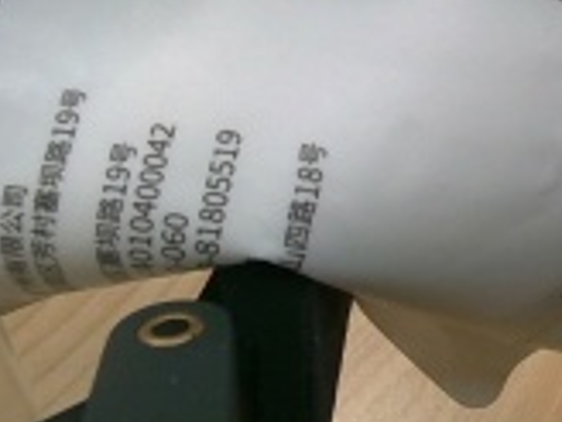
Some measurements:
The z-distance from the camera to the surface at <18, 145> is 7.1 cm.
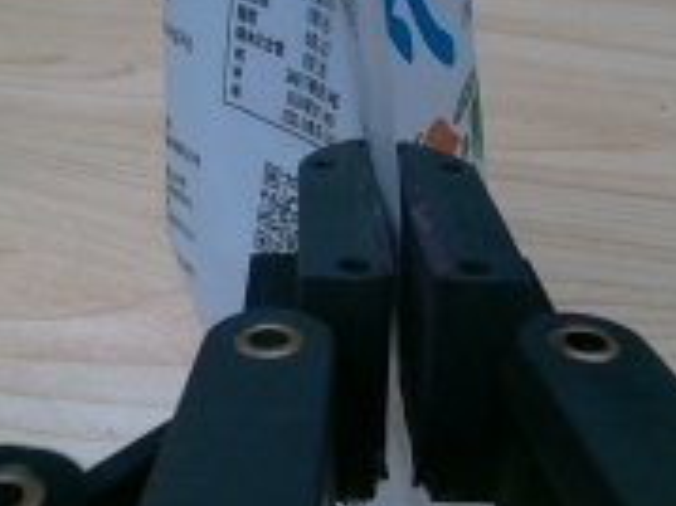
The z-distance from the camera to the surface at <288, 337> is 7.3 cm.
